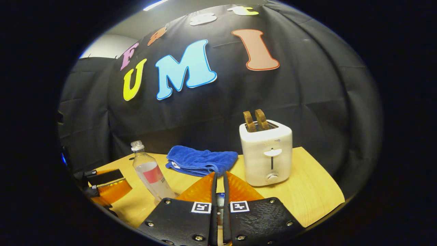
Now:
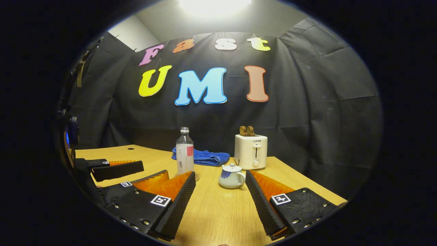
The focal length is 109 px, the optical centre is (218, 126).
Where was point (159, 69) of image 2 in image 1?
[136, 66]
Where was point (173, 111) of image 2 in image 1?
[158, 109]
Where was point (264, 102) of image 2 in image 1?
[274, 69]
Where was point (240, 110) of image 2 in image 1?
[241, 86]
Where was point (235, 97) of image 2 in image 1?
[229, 71]
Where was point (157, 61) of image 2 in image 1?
[135, 59]
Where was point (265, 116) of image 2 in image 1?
[281, 88]
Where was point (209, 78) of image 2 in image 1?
[189, 56]
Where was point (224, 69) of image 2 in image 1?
[206, 41]
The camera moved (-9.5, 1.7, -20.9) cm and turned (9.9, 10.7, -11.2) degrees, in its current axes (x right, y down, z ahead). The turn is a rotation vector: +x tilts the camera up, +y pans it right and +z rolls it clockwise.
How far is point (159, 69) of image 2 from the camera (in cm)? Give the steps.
Same point in image 1: (136, 66)
Lens distortion: too large to triangulate
Depth by eye ≈ 68.8 cm
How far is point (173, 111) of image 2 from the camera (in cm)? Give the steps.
Same point in image 1: (158, 109)
Lens distortion: too large to triangulate
Depth by eye ≈ 67.5 cm
